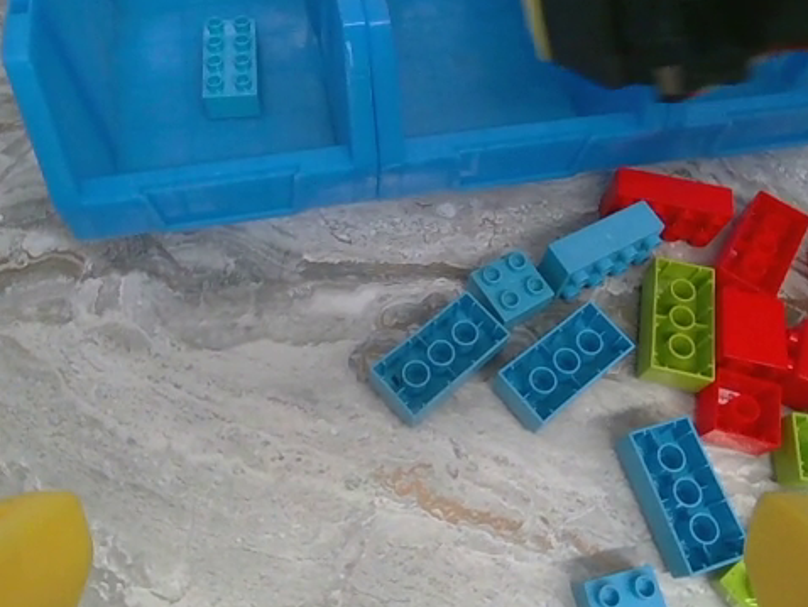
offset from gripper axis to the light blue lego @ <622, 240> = right by 4.2 inches, down by 2.3 inches
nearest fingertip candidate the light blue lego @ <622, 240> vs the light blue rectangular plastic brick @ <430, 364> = the light blue rectangular plastic brick
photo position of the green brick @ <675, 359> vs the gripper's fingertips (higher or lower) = higher
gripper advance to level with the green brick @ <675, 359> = 8.3 inches
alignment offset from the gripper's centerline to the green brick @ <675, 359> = right by 5.1 inches, down by 4.1 inches
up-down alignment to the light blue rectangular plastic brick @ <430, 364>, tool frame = down by 4.0 inches
